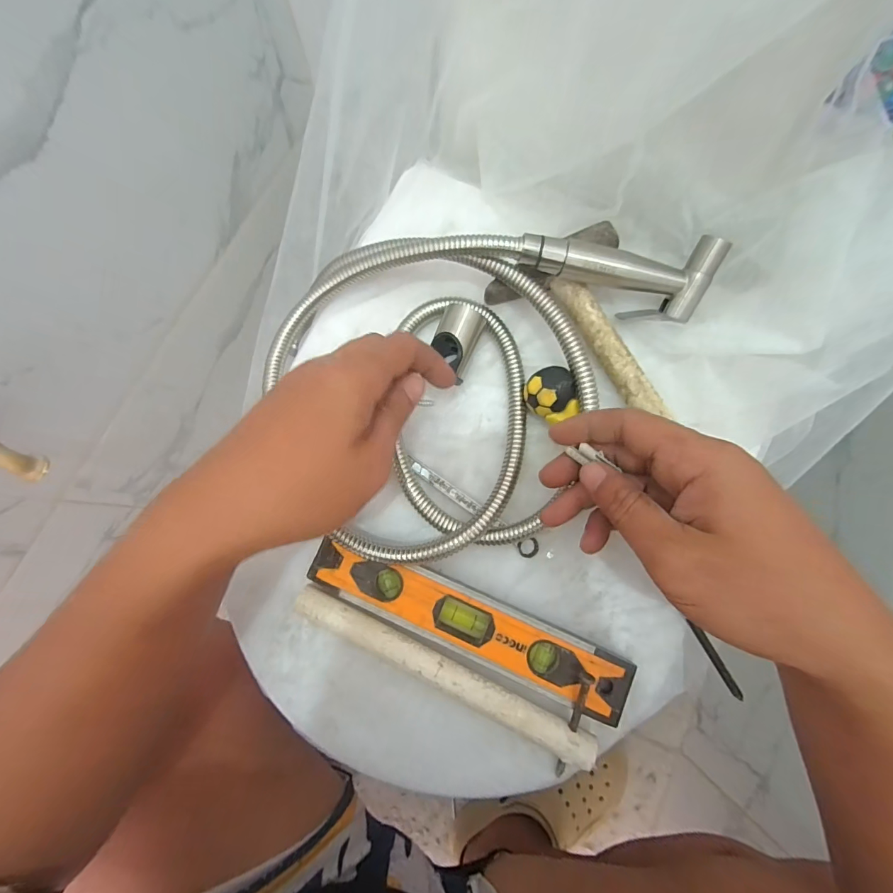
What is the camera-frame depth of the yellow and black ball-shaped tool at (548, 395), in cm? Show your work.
Opposite edges: (552, 365), (552, 424)
True span across the line of sight ≈ 4.1 cm
Apparent span = 424 − 365 = 59 px
Focal length ≈ 410 px
Depth = focal length × true span / apparent span = 410 × 4.1 / 59 = 28.5 cm
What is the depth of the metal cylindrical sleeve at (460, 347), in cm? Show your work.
Opposite edges: (464, 302), (458, 383)
True span across the line of sight ≈ 5.9 cm
Apparent span = √((464 − 458)² + (383 − 302)²) = 81 px
Depth = focal length × true span / apparent span = 410 × 5.9 / 81 = 29.9 cm
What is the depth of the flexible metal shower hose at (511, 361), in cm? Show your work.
Opposite edges: (263, 391), (598, 393)
True span across the line of sight ≈ 23.1 cm
Apparent span = √((598 − 263)² + (393 − 391)²) = 335 px
Depth = focal length × true span / apparent span = 410 × 23.1 / 335 = 28.3 cm
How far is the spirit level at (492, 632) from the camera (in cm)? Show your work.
Opposite edges: (314, 561), (625, 704)
True span across the line of sight ≈ 22.7 cm
Apparent span = √((625 − 314)² + (704 − 561)²) = 342 px
Depth = focal length × true span / apparent span = 410 × 22.7 / 342 = 27.2 cm
